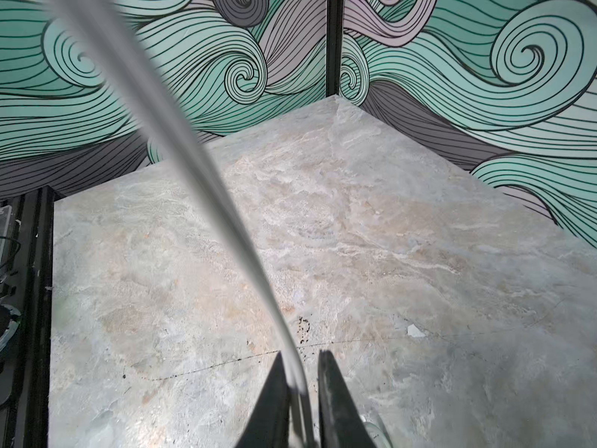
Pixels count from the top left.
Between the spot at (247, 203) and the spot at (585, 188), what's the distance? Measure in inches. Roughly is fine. 21
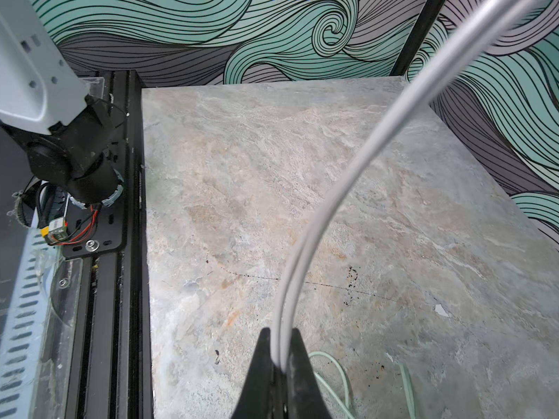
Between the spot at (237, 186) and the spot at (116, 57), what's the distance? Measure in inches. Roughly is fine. 16
